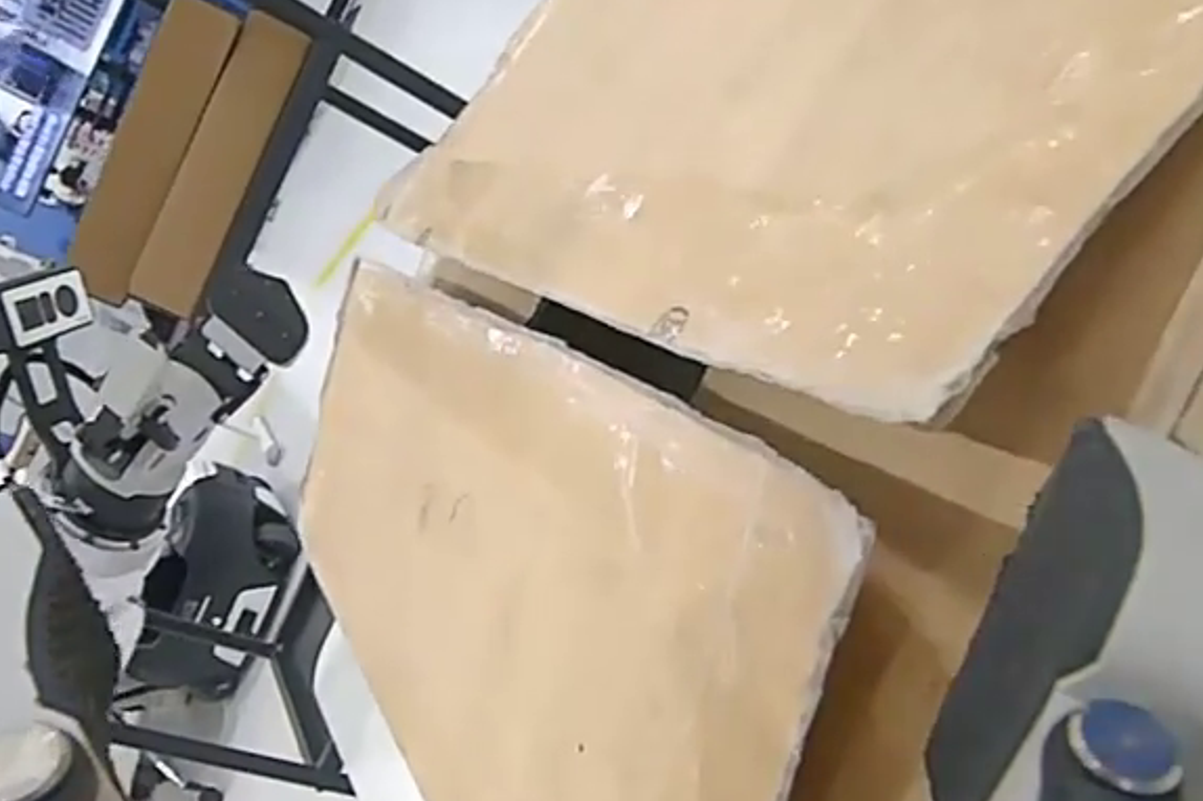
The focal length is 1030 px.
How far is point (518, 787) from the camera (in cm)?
21.9
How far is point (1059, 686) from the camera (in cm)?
8.1
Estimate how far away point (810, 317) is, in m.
0.180
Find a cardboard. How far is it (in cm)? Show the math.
Location: (267, 61)
Edges: (158, 304), (281, 21)
Size in pixels = √((281 − 158)² + (304 − 21)²) = 309 px
Physical size ≈ 28.3 cm
Distance from the camera = focal length × physical size / size in pixels = 1030 × 28.3 / 309 = 94.3 cm
